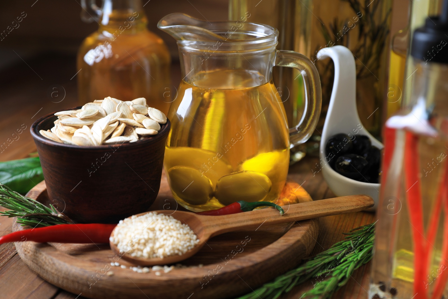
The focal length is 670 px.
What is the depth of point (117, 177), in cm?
49.6
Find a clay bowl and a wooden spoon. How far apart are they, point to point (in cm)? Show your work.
Clay bowl: at (100, 175), depth ≈ 49.0 cm
Wooden spoon: at (251, 222), depth ≈ 49.5 cm
Gap in the image plane ≈ 11.7 cm
Depth gap = 49.5 − 49.0 = 0.5 cm
Total distance = √(gap in the image plane² + depth gap²) = √(11.7² + 0.5²) = 11.7 cm
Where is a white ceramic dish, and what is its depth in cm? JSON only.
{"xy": [344, 122], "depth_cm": 61.7}
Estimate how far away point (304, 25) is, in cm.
64.4
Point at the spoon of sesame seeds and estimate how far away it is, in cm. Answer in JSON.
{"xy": [199, 229], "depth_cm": 49.0}
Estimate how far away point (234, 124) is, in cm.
51.8
